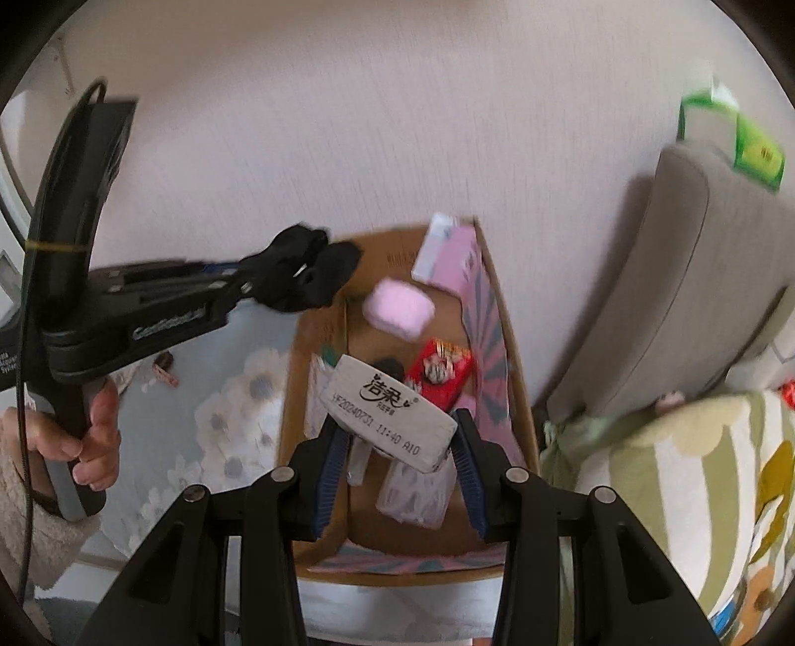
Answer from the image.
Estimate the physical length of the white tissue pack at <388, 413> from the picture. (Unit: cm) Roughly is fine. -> 5 cm
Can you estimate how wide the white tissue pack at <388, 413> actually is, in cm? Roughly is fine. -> 2 cm
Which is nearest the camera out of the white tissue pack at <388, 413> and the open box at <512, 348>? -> The white tissue pack
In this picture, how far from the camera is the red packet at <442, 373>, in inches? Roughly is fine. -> 11 in
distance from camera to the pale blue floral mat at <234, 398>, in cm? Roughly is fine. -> 33 cm
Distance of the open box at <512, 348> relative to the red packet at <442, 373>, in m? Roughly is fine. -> 0.09 m
